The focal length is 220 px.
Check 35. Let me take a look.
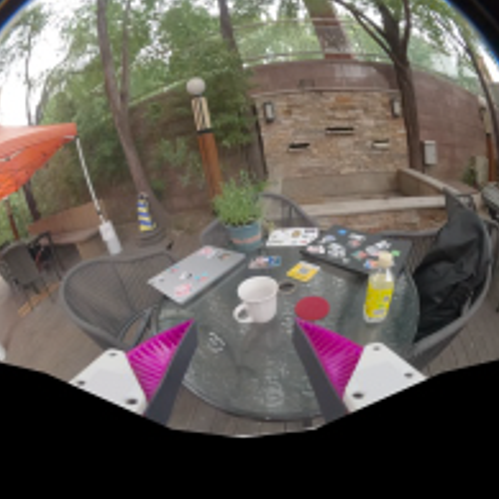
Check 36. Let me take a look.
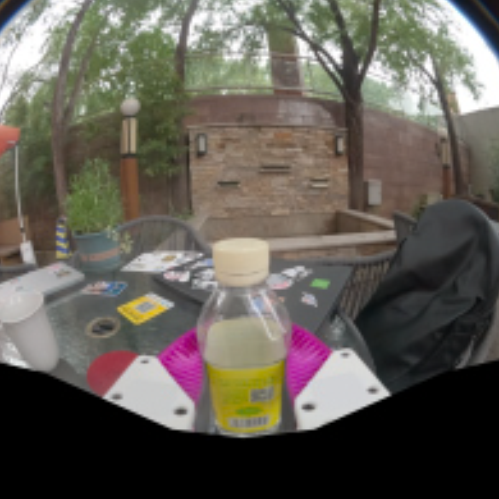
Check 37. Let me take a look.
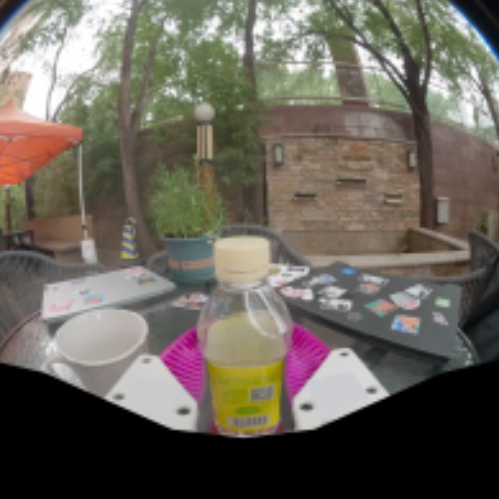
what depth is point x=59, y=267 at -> ~67.1cm.
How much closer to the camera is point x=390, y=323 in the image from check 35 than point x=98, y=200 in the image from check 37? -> 260.7cm.
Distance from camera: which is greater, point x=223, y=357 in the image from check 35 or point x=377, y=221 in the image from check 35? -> Point x=377, y=221 in the image from check 35.
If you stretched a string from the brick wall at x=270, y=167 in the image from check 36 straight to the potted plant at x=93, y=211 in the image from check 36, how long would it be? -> ~303.0cm.
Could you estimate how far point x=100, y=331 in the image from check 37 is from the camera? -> ~18.1cm.
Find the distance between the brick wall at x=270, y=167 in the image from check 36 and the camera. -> ~319.2cm.
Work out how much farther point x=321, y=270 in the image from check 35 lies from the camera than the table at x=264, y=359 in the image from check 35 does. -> ~25.9cm.
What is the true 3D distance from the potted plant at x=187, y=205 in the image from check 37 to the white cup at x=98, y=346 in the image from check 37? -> ~39.4cm.
